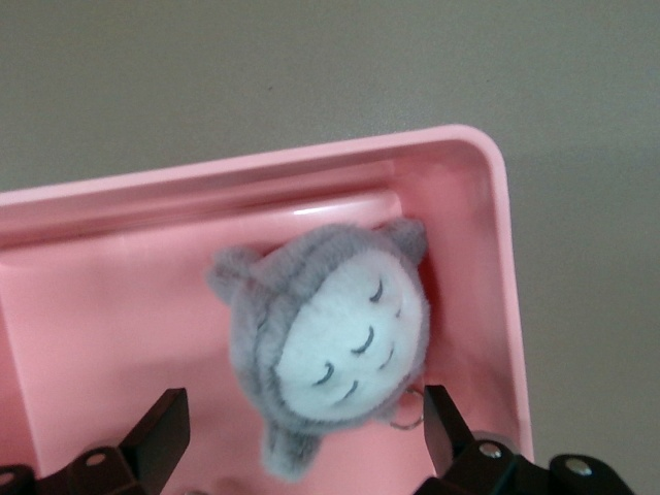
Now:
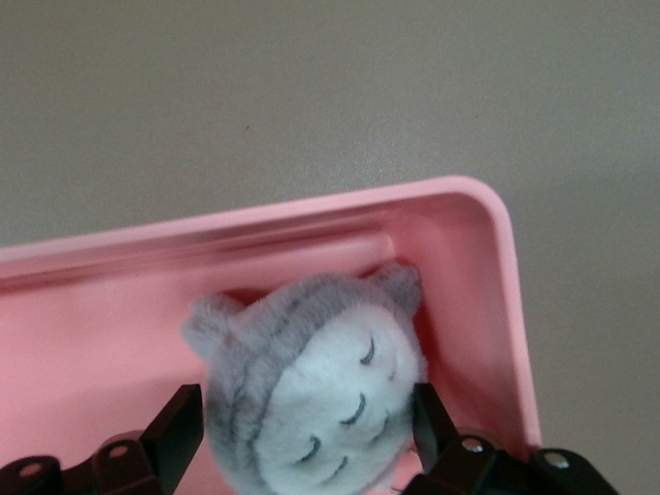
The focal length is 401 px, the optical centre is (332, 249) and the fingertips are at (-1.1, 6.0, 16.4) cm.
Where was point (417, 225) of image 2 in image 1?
[422, 179]
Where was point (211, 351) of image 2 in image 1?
[235, 293]
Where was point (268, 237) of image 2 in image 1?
[284, 193]
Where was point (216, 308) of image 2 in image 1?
[237, 257]
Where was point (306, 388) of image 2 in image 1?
[321, 321]
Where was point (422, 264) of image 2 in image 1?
[427, 217]
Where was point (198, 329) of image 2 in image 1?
[221, 276]
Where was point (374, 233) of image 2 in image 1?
[383, 191]
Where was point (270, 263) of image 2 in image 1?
[286, 218]
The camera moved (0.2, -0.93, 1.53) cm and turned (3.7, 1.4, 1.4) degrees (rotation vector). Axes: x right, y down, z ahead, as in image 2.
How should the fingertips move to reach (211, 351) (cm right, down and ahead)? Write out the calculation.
In image 1: (235, 293)
Lens distortion: small
Without the rotation = (235, 293) rotated by (-3.7, -1.4, -1.4) degrees = (225, 322)
Parallax in y = 322 - 351 = -29 px
Pixels from centre = 322 - 249 = 73 px
Depth = (focal length * move down - pixels from centre * move ahead) / parallax = (401 * (-0.93) - 73 * 1.53) / (-29) = (-372.93 - 111.69) / (-29) = -484.62 / (-29) = 16.7 cm
Right of the camera = (x - centre x) * depth / focal length = (211 - 332) * 16.7 / 401 = -5.0 cm
Down from the camera = (y - centre y) * depth / focal length = (351 - 249) * 16.7 / 401 = 4.2 cm
From the fingertips = (right, down, depth) - fingertips = (-5.0, 4.2, 16.7) - (-1.1, 6.0, 16.4) = (-3.9, -1.8, 0.3) cm
Between the fingers? maybe
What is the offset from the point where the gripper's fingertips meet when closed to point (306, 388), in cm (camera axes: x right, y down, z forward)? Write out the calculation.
In image 1: (321, 321)
Lens distortion: small
Without the rotation = (321, 321) rotated by (-3.7, -1.4, -1.4) degrees = (313, 349)
Parallax in y = 349 - 388 = -39 px
Pixels from centre = 349 - 249 = 100 px
Depth = (focal length * move down - pixels from centre * move ahead) / parallax = (401 * (-0.93) - 100 * 1.53) / (-39) = (-372.93 - 153) / (-39) = -525.93 / (-39) = 13.5 cm
Right of the camera = (x - centre x) * depth / focal length = (306 - 332) * 13.5 / 401 = -0.9 cm
Down from the camera = (y - centre y) * depth / focal length = (388 - 249) * 13.5 / 401 = 4.7 cm
From the fingertips = (right, down, depth) - fingertips = (-0.9, 4.7, 13.5) - (-1.1, 6.0, 16.4) = (0.2, -1.3, -2.9) cm
Between the fingers? maybe
